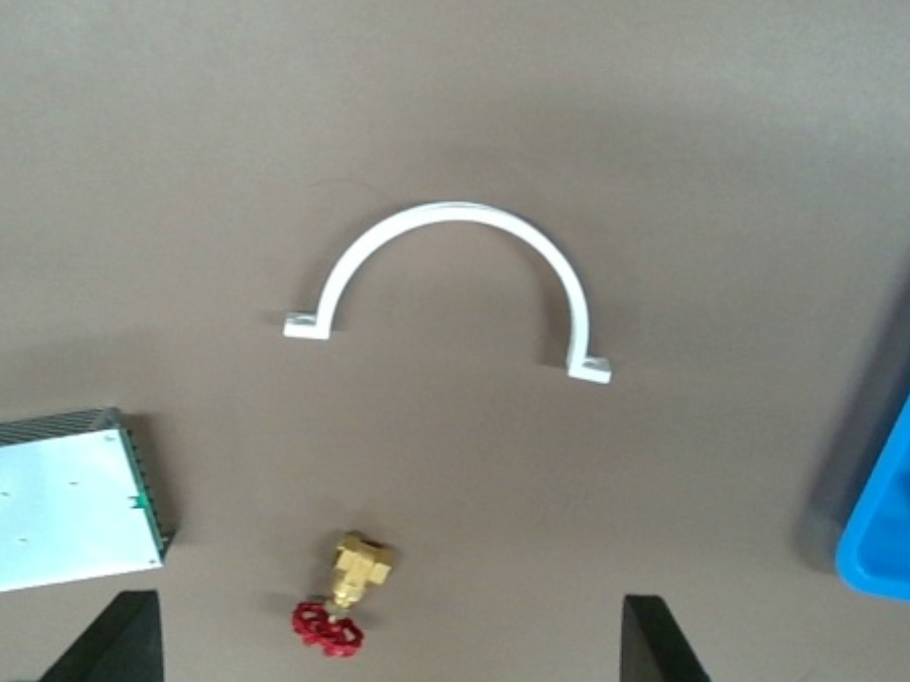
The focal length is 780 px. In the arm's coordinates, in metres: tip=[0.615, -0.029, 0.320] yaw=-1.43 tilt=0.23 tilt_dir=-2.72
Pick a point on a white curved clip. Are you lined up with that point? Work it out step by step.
White curved clip: at (301, 323)
Going straight down, the gripper lands at: (388, 283)
Gap right in the image ≈ -0.051 m
Gap up in the image ≈ -0.018 m
Image right, in the arm's axes = (cos(yaw), sin(yaw)) = (cos(-1.43), sin(-1.43)) = (0.140, -0.990)
Image up, in the arm's axes = (-sin(yaw), cos(yaw)) = (0.990, 0.140)
Move = gap right · image right + gap up · image up = -0.051 · (0.140, -0.990) + (-0.018) · (0.990, 0.140) = (-0.025, 0.048) m
Target = tip + move = (0.615, -0.029) + (-0.025, 0.048) = (0.590, 0.019) m
Length of the move = √((-0.025)² + 0.048²) = 0.054 m
Lined up (within 0.02 m)? 0.054 ≥ 0.02, so no
